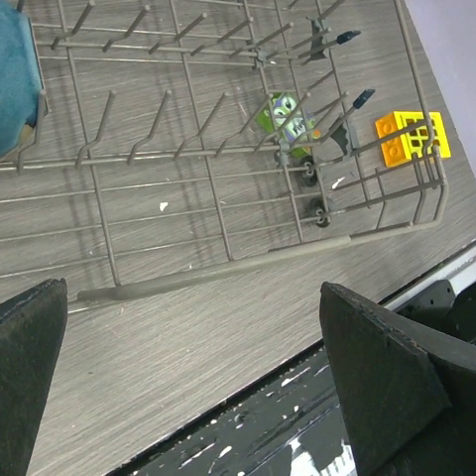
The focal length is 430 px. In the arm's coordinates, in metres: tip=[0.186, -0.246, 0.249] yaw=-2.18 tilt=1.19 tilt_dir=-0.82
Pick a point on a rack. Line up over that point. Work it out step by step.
Rack: at (271, 208)
Where the gripper would land: (62, 327)
Offset right in the image ~ 0.208 m
Offset up in the image ~ 0.133 m
Image right, in the arm's axes = (cos(yaw), sin(yaw)) = (cos(-2.18), sin(-2.18)) = (-0.572, -0.820)
Image up, in the arm's axes = (-sin(yaw), cos(yaw)) = (0.820, -0.572)
Move = offset right * image right + offset up * image up = 0.208 * (-0.572, -0.820) + 0.133 * (0.820, -0.572) = (-0.010, -0.247) m
Goal = tip + move = (0.186, -0.246) + (-0.010, -0.247) = (0.176, -0.493) m
Distance to move = sqrt((-0.010)**2 + (-0.247)**2) = 0.247 m
Lined up before moving (within 0.02 m)? 0.247 >= 0.02, so no
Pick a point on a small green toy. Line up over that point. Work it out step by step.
Small green toy: at (285, 103)
Where the gripper would land: (62, 327)
Offset right in the image ~ 0.215 m
Offset up in the image ~ 0.251 m
Image right, in the arm's axes = (cos(yaw), sin(yaw)) = (cos(-2.18), sin(-2.18)) = (-0.572, -0.820)
Image up, in the arm's axes = (-sin(yaw), cos(yaw)) = (0.820, -0.572)
Move = offset right * image right + offset up * image up = 0.215 * (-0.572, -0.820) + 0.251 * (0.820, -0.572) = (0.083, -0.320) m
Goal = tip + move = (0.186, -0.246) + (0.083, -0.320) = (0.269, -0.566) m
Distance to move = sqrt(0.083**2 + (-0.320)**2) = 0.331 m
Lined up before moving (within 0.02 m)? 0.331 >= 0.02, so no
